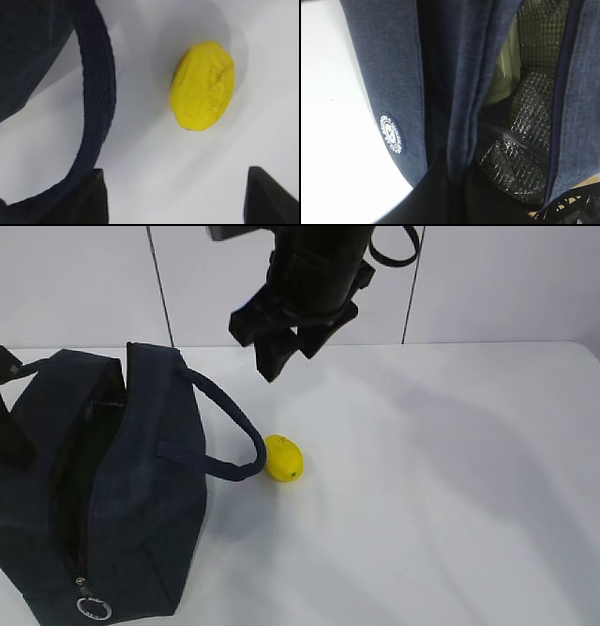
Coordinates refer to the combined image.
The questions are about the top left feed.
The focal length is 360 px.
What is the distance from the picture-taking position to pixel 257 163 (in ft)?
1.02

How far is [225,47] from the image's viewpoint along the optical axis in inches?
12.30

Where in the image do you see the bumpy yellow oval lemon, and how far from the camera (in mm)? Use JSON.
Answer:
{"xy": [203, 96], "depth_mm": 274}

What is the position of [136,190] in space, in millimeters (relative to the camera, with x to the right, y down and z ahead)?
(-12, 71, 324)

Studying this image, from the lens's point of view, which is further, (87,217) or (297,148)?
(297,148)

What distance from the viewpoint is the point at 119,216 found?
0.33 metres

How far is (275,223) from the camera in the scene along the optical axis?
0.276 ft

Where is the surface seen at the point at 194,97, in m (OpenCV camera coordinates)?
(0.035, -0.011, 0.274)

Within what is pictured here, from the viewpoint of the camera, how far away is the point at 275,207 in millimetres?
88

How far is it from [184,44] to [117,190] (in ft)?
0.47

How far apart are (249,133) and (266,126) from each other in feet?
0.05

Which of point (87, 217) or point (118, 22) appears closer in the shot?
point (87, 217)

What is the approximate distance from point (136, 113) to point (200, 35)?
3.54 inches

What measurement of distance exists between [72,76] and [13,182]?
0.11 m

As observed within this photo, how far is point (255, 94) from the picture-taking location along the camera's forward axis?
31.0 cm

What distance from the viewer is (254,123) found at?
0.31 meters

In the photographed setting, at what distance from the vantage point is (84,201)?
0.311 ft
